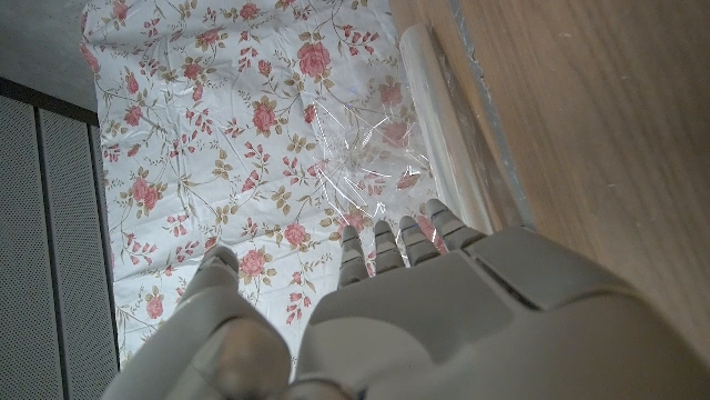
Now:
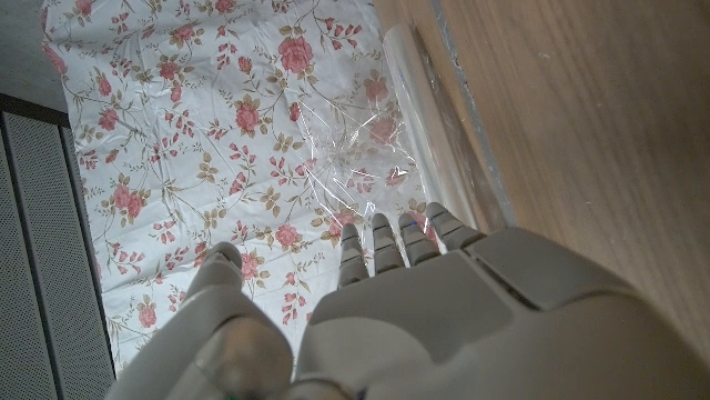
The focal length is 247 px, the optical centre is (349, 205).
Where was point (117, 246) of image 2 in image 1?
[131, 236]
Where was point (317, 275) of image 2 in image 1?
[324, 275]
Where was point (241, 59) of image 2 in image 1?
[261, 62]
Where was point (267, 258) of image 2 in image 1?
[275, 256]
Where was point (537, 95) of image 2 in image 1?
[557, 77]
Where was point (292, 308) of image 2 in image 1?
[297, 308]
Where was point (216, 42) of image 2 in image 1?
[239, 46]
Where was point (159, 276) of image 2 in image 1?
[168, 268]
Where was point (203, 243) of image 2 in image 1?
[213, 238]
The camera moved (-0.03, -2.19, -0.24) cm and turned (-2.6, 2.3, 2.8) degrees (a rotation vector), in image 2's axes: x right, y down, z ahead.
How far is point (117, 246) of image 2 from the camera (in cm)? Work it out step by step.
Match in image 1: (131, 236)
Lens distortion: small
Without the rotation = (131, 236) rotated by (2.6, -2.3, -2.8) degrees = (116, 237)
Disparity in y = 237 - 246 = -9 px, too small to triangulate
Depth ~ 62.8 cm
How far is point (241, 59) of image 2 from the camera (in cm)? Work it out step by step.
Match in image 1: (261, 62)
Lens distortion: small, but non-square pixels can throw off triangulation
Depth ~ 61.1 cm
